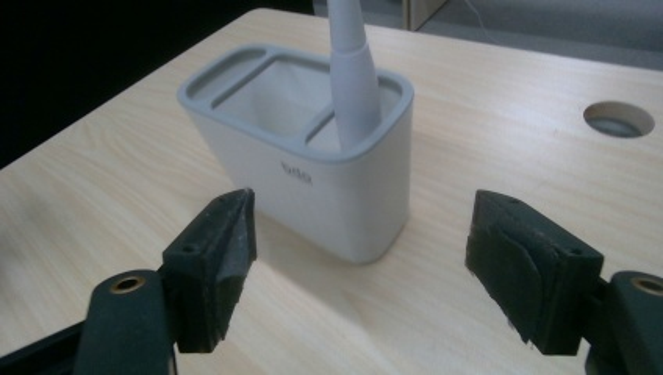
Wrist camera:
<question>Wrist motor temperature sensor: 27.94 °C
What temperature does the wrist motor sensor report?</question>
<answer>The wrist motor sensor reports 27.94 °C.</answer>
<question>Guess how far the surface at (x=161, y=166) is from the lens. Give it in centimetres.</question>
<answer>Somewhere near 35.8 cm.</answer>
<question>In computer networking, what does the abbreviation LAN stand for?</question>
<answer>Local area network</answer>
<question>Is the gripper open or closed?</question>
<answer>Open</answer>
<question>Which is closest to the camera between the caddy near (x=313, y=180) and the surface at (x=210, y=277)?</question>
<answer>The surface at (x=210, y=277) is the nearer one.</answer>
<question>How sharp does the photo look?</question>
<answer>The photo looks a little soft and hazy rather than crisp.</answer>
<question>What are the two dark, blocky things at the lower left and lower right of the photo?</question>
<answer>The gripper's fingers</answer>
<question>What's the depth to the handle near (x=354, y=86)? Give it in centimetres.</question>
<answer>It's about 15.9 cm away.</answer>
